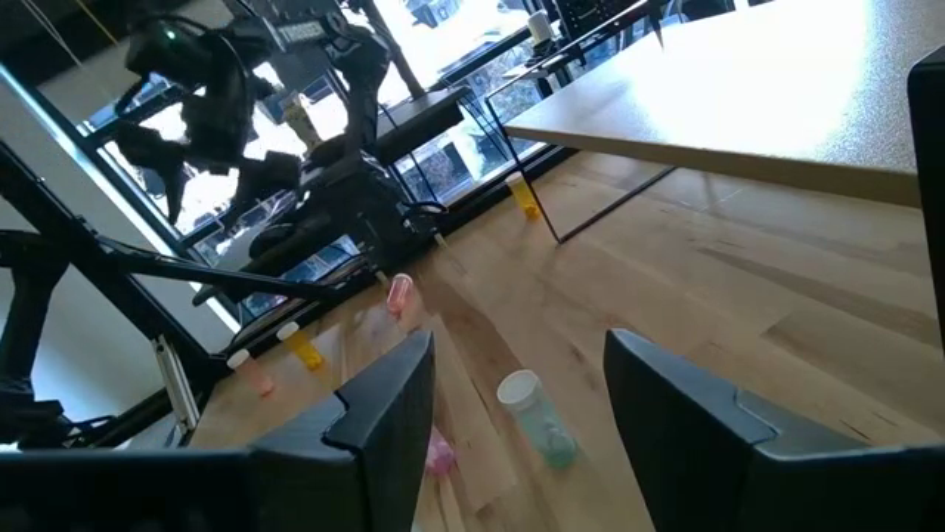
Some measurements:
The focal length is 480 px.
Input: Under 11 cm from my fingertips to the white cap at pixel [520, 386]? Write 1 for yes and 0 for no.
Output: 0
